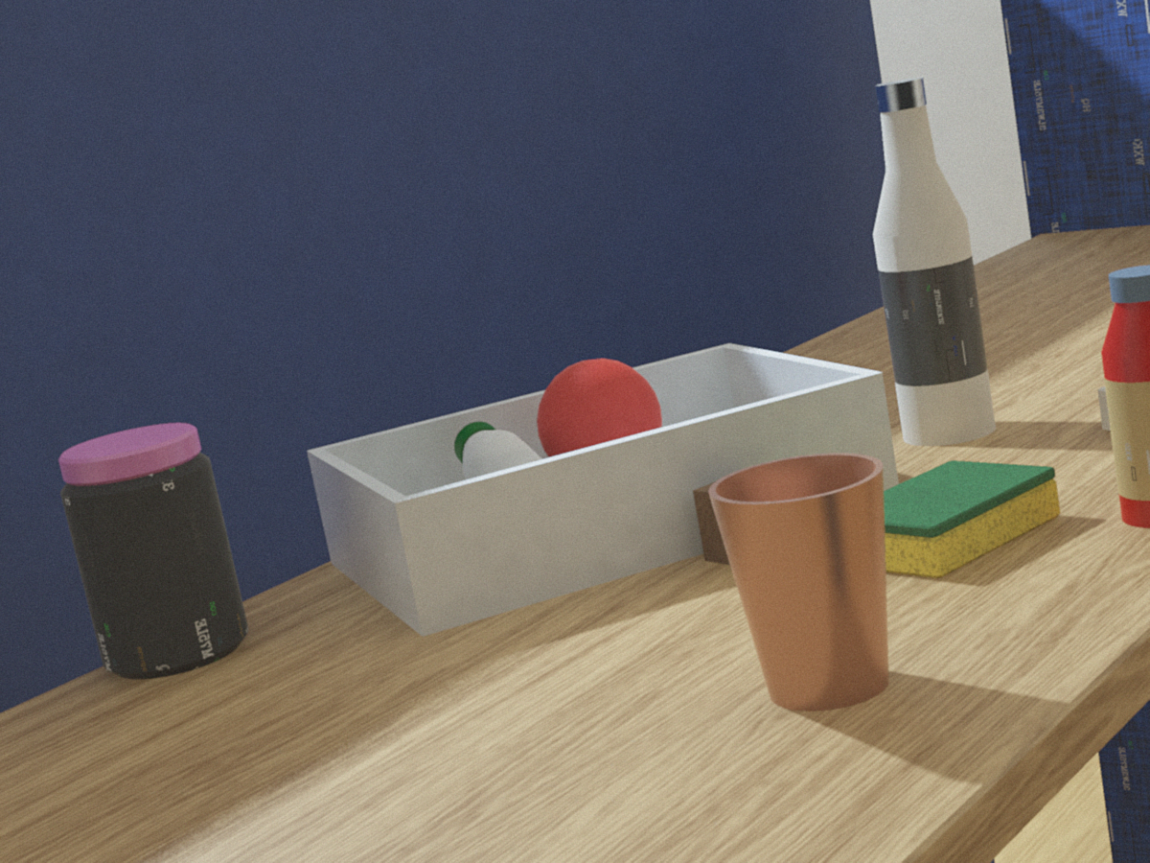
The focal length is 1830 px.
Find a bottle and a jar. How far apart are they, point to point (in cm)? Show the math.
Bottle: at (928, 283), depth ≈ 115.4 cm
Jar: at (152, 551), depth ≈ 97.6 cm
Gap in the image plane ≈ 47.4 cm
Depth gap = 115.4 − 97.6 = 17.8 cm
Total distance = √(gap in the image plane² + depth gap²) = √(47.4² + 17.8²) = 50.6 cm
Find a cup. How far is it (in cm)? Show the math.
Position in the image: (811, 574)
Edges: (792, 457), (828, 710)
Size in pixels = √((828 − 792)² + (710 − 457)²) = 256 px
Real size ≈ 11.4 cm
Depth = focal length × real size / size in pixels = 1830 × 11.4 / 256 = 81.5 cm
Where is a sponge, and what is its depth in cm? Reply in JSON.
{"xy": [963, 514], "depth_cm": 92.7}
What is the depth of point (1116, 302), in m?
0.93
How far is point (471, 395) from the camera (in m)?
1.54
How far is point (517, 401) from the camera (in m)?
1.19
